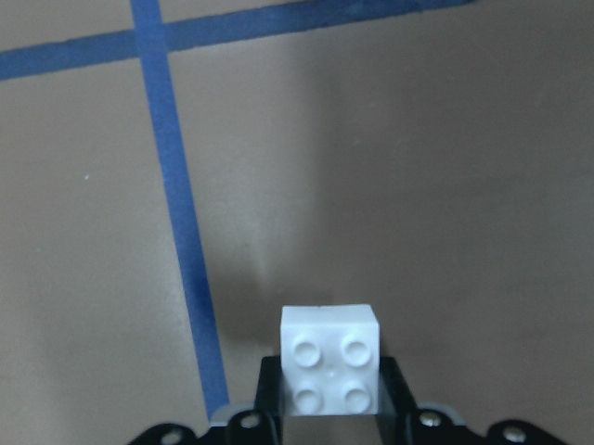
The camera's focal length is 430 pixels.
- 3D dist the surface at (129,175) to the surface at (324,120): 77 mm.
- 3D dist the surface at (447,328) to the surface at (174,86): 141 mm.
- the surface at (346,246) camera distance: 168 mm.
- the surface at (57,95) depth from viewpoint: 162 mm.
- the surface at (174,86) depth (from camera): 161 mm.
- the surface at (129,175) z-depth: 165 mm.
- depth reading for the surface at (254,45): 158 mm.
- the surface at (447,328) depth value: 171 mm.
